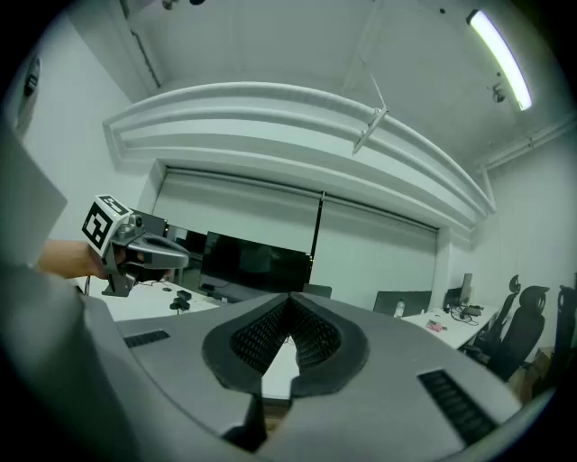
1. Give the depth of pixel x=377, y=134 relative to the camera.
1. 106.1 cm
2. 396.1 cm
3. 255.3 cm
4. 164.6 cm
1. 106.1 cm
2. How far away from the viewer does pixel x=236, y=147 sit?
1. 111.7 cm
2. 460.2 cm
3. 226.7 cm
1. 111.7 cm
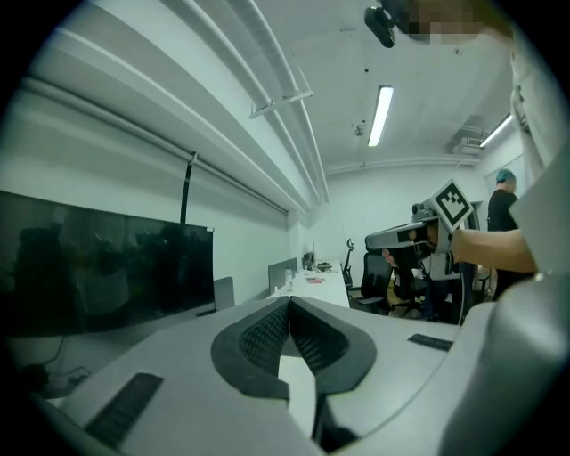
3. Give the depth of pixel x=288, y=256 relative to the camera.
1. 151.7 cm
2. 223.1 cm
2. 223.1 cm
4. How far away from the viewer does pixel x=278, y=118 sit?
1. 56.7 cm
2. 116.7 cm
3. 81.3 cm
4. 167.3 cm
3. 81.3 cm
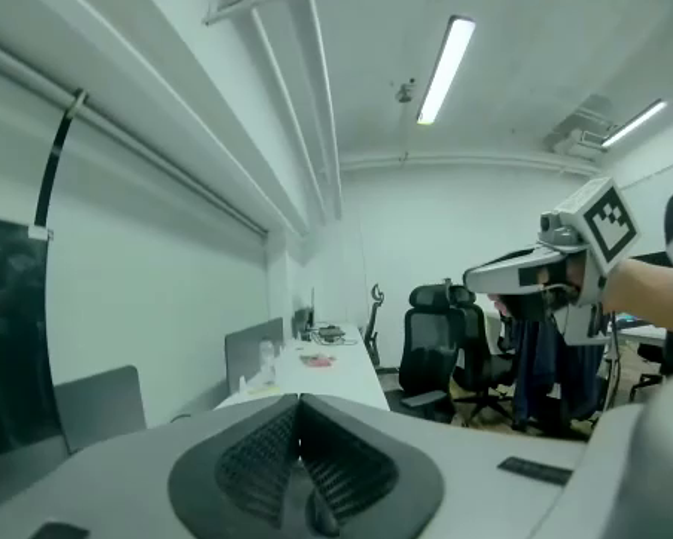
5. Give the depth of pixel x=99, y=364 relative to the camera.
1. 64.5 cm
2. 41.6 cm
2. 41.6 cm
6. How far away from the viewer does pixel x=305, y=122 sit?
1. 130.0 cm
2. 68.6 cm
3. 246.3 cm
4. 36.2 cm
3. 246.3 cm
